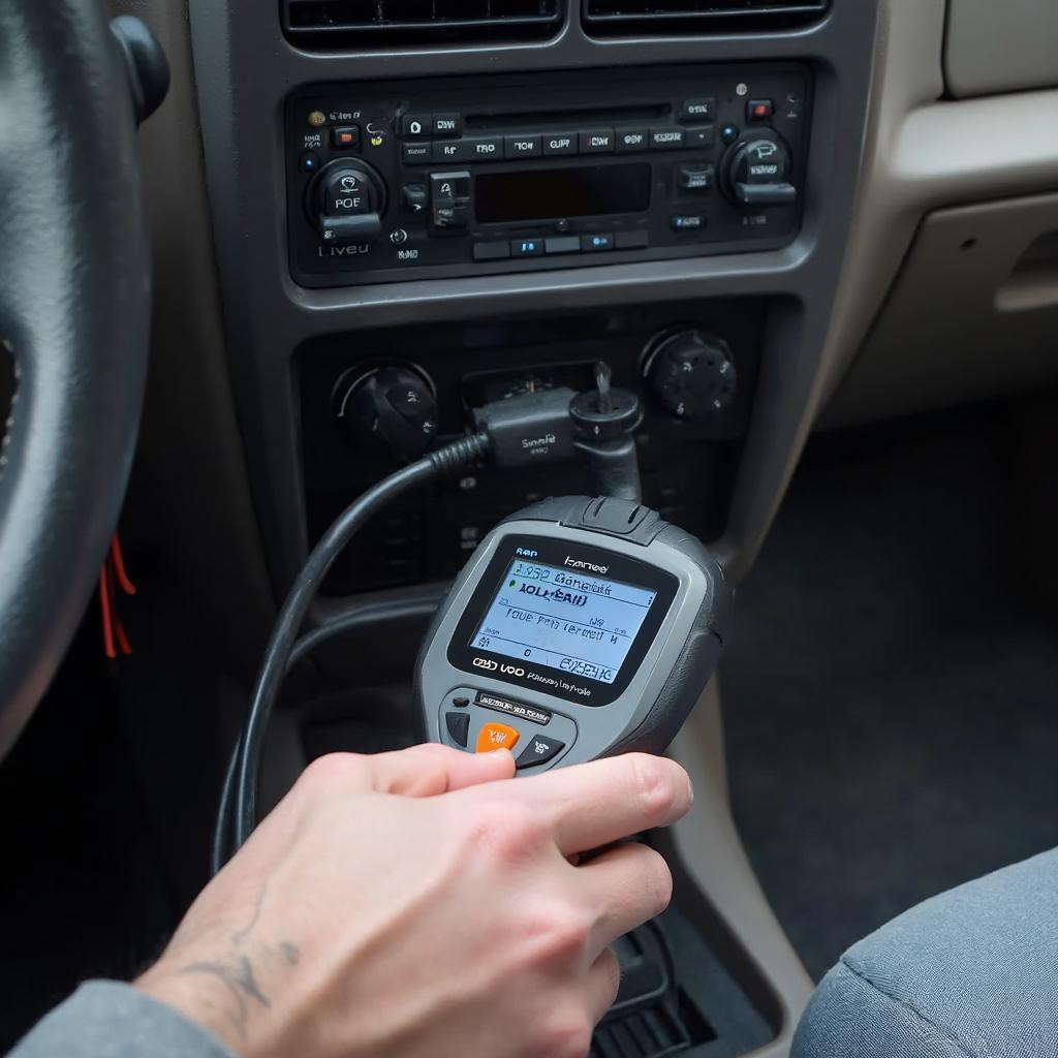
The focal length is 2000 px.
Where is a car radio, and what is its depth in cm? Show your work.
Position in the image: (543, 172)
Endpoints: (290, 192), (806, 150)
Size in the image = sqrt((806 - 290)^2 + (192 - 150)^2) = 518 px
Physical size: about 18.4 cm
Distance from the camera = focal length * physical size / size in the image = 2000 * 18.4 / 518 = 71.0 cm
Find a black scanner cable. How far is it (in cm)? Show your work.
Position in the image: (490, 443)
Endpoints: (211, 858), (604, 367)
Size in the image = sqrt((604 - 211)^2 + (858 - 367)^2) = 629 px
Physical size: about 22.1 cm
Distance from the camera = focal length * physical size / size in the image = 2000 * 22.1 / 629 = 70.3 cm
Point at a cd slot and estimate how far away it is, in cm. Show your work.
Position in the image: (569, 118)
Endpoints: (464, 122), (671, 112)
Size in the image = sqrt((671 - 464)^2 + (122 - 112)^2) = 207 px
Physical size: about 7.4 cm
Distance from the camera = focal length * physical size / size in the image = 2000 * 7.4 / 207 = 71.5 cm
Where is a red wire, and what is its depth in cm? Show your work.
Position in the image: (105, 615)
Endpoints: (103, 563), (111, 657)
Size in the image = sqrt((111 - 103)^2 + (657 - 563)^2) = 94 px
Physical size: about 3.2 cm
Distance from the camera = focal length * physical size / size in the image = 2000 * 3.2 / 94 = 68.1 cm
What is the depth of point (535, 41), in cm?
67.8
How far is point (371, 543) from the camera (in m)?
0.790
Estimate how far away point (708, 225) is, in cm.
74.0
